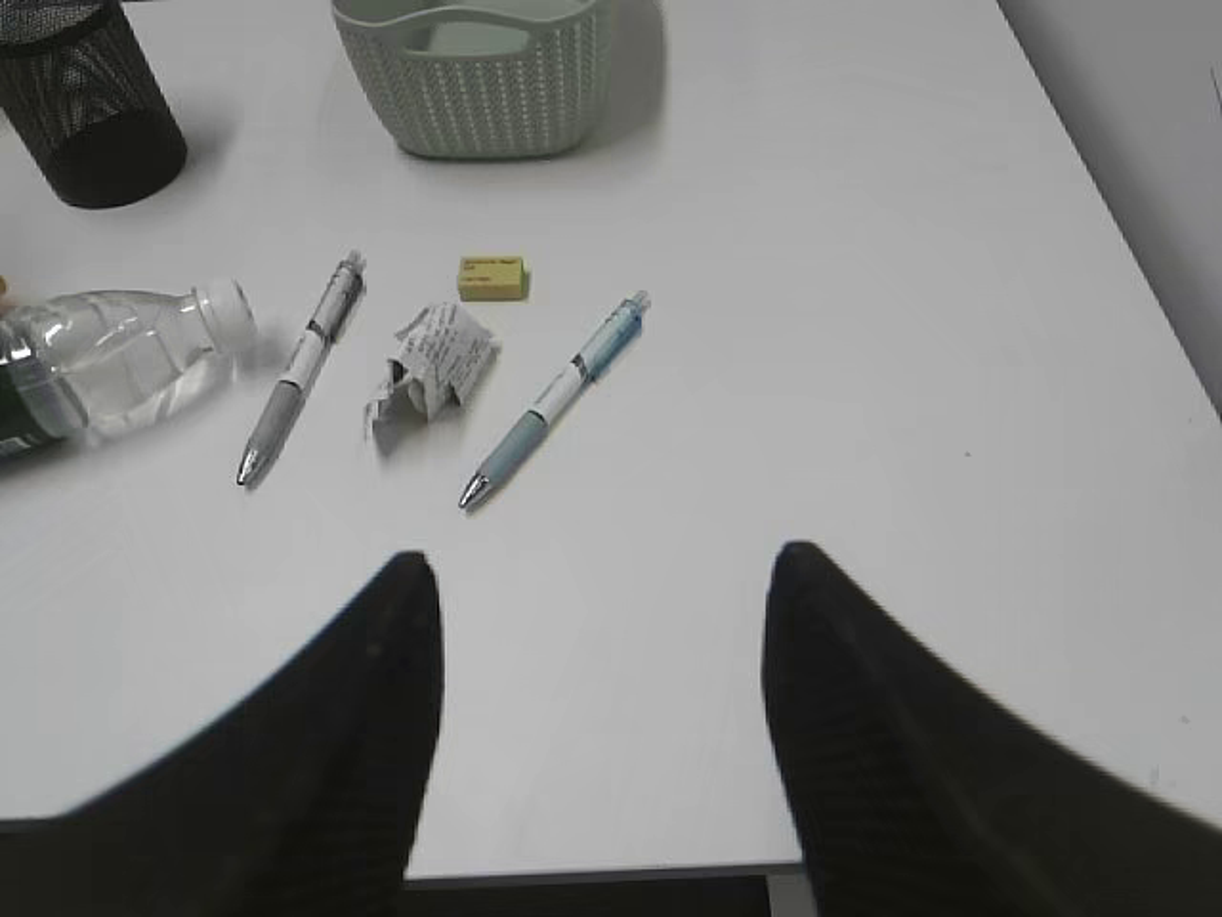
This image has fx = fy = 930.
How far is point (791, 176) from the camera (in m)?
0.517
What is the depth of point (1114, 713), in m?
0.331
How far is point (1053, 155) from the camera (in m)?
0.516
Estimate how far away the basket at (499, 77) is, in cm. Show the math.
Real size ≈ 13.1 cm
Opposite edges: (359, 79), (606, 79)
Apparent size = 606 - 359 = 247 px
Depth = focal length * real size / apparent size = 930 * 13.1 / 247 = 49.3 cm
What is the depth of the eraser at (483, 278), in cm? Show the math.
Real size ≈ 3.4 cm
Opposite edges: (459, 278), (526, 278)
Apparent size = 526 - 459 = 67 px
Depth = focal length * real size / apparent size = 930 * 3.4 / 67 = 47.2 cm
